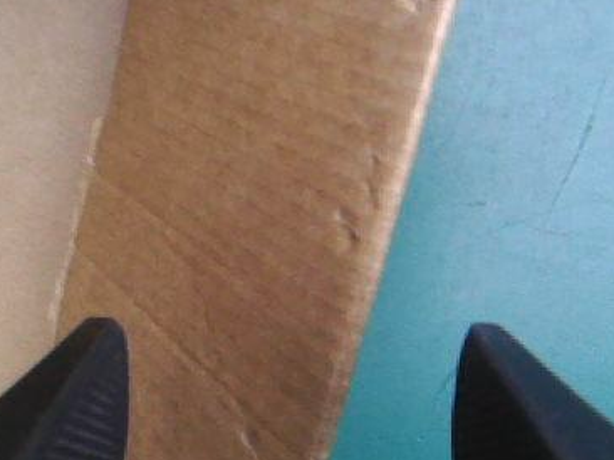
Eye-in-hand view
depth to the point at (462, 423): 12 centimeters
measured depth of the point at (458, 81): 24 centimeters
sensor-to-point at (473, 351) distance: 11 centimeters
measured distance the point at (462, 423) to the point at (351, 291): 3 centimeters
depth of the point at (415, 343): 25 centimeters
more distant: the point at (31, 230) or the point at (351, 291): The point at (31, 230)
